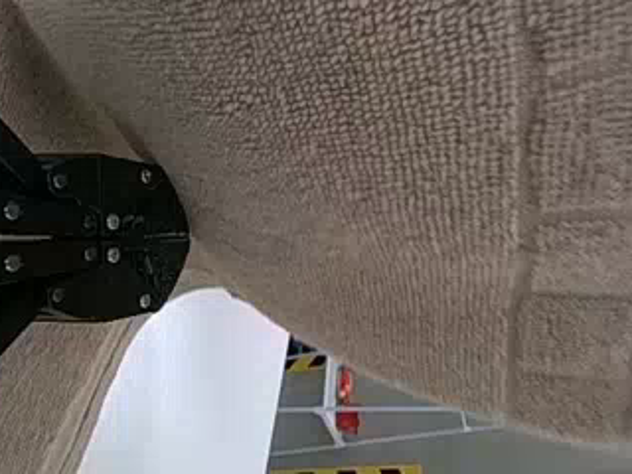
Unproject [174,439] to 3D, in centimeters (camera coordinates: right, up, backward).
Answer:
(-9.4, -13.5, -28.8)

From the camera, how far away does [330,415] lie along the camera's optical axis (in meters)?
1.755

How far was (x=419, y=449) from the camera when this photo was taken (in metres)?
1.827

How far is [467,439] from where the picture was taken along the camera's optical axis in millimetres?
1803

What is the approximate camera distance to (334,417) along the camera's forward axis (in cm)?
178.5

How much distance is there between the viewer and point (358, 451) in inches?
74.40

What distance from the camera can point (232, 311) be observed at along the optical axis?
1.306ft

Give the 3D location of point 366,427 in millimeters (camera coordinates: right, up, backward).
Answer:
(234, -883, -1975)

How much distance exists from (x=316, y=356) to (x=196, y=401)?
211.5cm

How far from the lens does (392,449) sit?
1857 millimetres

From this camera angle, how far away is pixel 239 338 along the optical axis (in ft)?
1.314

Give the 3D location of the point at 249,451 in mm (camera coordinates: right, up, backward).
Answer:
(-57, -185, -372)

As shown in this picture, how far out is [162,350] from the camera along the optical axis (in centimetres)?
30.0

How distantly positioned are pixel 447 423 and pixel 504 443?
0.242m
